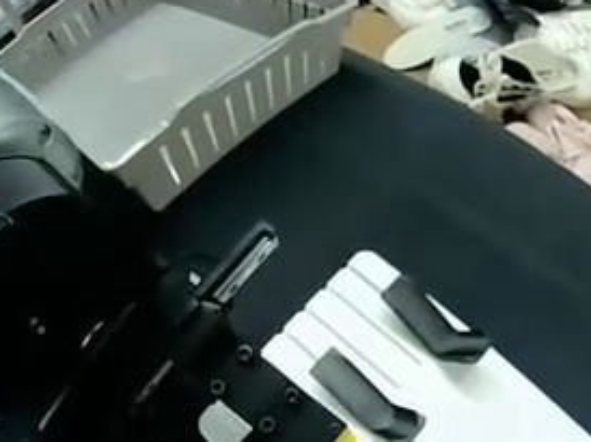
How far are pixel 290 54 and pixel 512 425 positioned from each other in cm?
31.1

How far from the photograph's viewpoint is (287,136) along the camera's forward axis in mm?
380

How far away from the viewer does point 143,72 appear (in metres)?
0.472

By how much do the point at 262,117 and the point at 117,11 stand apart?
0.317 metres

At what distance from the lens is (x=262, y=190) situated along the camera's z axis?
351 mm

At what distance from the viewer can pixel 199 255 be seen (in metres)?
0.326

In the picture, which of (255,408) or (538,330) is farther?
(538,330)

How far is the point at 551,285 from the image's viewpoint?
28.0cm

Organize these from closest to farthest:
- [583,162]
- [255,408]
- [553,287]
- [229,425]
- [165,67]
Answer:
[255,408] < [229,425] < [553,287] < [165,67] < [583,162]

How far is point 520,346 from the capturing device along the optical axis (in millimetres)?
259

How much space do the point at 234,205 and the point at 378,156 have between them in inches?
4.65

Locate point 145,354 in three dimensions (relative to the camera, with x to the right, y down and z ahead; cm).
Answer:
(-5.0, 4.1, 13.9)

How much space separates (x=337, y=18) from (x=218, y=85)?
122 millimetres

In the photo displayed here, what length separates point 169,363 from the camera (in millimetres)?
138

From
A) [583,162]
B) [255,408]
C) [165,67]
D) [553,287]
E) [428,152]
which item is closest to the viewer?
[255,408]

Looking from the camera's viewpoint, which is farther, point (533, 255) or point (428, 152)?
point (428, 152)

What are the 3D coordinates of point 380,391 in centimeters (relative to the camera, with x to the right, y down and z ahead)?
(4.6, 9.1, 23.0)

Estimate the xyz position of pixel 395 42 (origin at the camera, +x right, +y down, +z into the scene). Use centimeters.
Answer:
(17.6, -35.0, 80.7)

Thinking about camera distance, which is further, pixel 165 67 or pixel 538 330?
pixel 165 67

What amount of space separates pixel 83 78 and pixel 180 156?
0.269m

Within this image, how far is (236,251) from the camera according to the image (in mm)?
155

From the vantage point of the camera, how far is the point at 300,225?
0.328 metres
